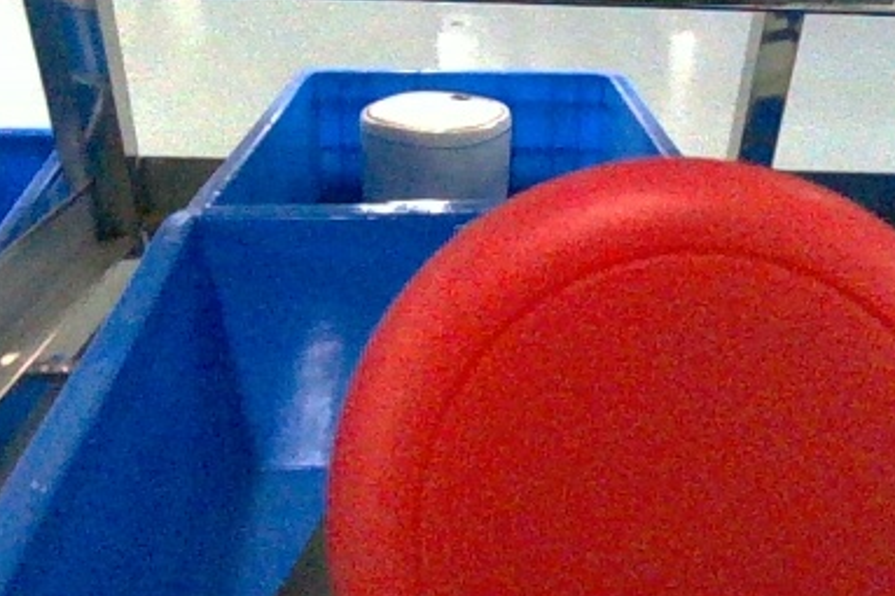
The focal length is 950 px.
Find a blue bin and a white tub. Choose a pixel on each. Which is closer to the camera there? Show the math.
Blue bin: pixel (234, 379), depth ~ 55.6 cm
White tub: pixel (435, 150), depth ~ 83.4 cm
Compare the depths: 55.6 < 83.4
Answer: blue bin
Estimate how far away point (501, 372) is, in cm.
6.2
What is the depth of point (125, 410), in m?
0.38
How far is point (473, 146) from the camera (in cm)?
84.5
